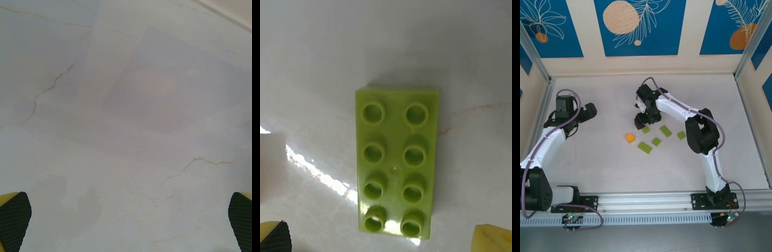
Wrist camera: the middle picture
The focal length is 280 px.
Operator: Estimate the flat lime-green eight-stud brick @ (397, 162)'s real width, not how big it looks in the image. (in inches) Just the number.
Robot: 1.3
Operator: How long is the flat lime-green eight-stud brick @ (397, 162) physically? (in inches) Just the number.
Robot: 2.5
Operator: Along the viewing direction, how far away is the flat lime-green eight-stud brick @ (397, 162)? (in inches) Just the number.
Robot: 4.5
